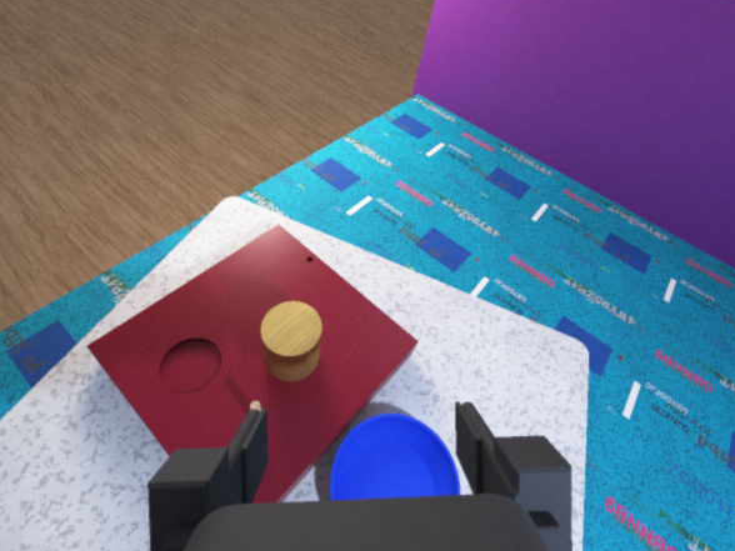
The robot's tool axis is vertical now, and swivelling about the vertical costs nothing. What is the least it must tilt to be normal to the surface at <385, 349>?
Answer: 0°
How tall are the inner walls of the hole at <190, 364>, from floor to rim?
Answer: 0.5 cm
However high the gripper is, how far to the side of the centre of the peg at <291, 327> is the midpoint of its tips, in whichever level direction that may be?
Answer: 10.6 cm
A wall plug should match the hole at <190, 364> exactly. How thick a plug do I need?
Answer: 4.8 cm
